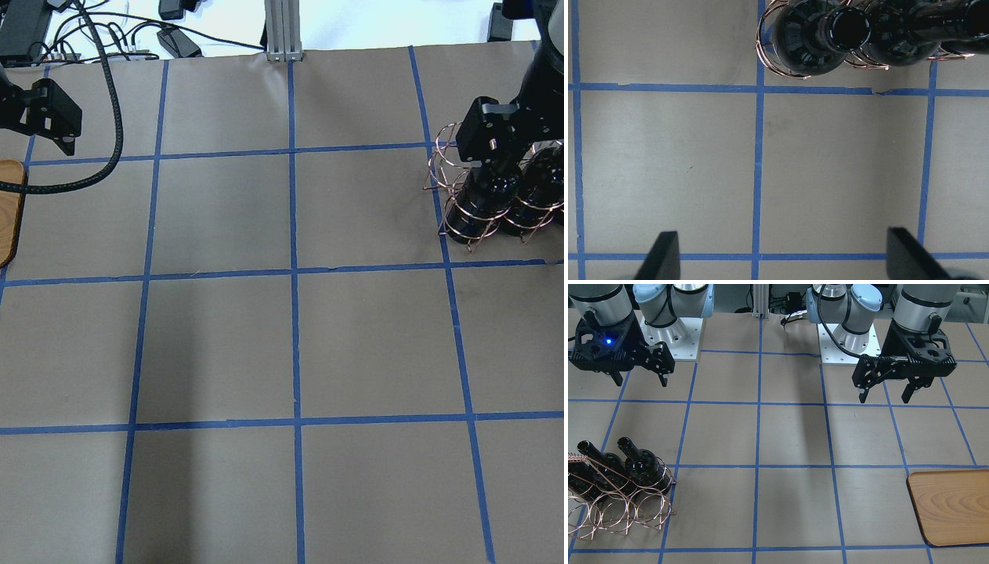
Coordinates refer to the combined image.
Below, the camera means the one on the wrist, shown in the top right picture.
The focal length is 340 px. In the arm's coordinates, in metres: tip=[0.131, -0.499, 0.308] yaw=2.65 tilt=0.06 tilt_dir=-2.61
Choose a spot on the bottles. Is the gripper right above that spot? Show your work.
Bottles: pixel (812, 38)
Where the gripper would land: (758, 143)
Offset right in the image ~ 0.036 m
Offset up in the image ~ 0.109 m
Image right, in the arm's axes = (cos(yaw), sin(yaw)) = (cos(2.65), sin(2.65)) = (-0.882, 0.472)
Image up, in the arm's axes = (-sin(yaw), cos(yaw)) = (-0.472, -0.882)
Move = offset right * image right + offset up * image up = 0.036 * (-0.882, 0.472) + 0.109 * (-0.472, -0.882) = (-0.083, -0.079) m
New position = tip + move = (0.131, -0.499) + (-0.083, -0.079) = (0.048, -0.578) m
Distance to move = sqrt((-0.083)**2 + (-0.079)**2) = 0.115 m
Lined up (within 0.02 m)? 0.115 >= 0.02, so no
